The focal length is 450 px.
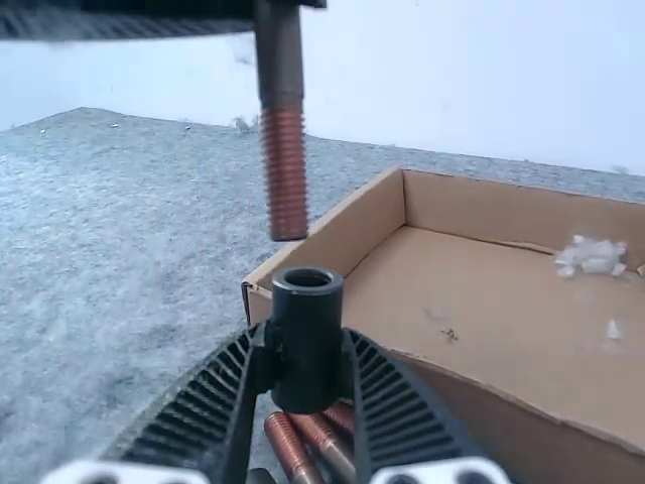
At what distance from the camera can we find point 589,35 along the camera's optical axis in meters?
0.344

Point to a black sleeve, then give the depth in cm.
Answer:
(305,328), 11.3 cm

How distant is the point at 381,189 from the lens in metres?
0.268

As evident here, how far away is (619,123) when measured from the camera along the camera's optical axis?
359 millimetres

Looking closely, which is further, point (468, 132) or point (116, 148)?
point (116, 148)

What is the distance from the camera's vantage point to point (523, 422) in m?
0.130

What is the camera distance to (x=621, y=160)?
0.369 m

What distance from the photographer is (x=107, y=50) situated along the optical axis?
600 millimetres

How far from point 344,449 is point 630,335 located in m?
0.140

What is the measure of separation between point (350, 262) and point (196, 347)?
9.1 cm

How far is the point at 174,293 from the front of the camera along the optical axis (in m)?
0.252

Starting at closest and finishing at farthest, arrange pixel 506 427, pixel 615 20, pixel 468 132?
1. pixel 506 427
2. pixel 615 20
3. pixel 468 132

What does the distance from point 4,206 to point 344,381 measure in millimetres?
385

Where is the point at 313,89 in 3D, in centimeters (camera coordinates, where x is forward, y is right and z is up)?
(47.6, -2.0, 16.1)

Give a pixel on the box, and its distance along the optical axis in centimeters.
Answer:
(474, 301), 22.9 centimeters

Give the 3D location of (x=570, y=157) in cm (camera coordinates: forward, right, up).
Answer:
(38.7, 20.2, 7.2)

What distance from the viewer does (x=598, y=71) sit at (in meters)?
0.352

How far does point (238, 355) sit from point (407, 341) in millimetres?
113
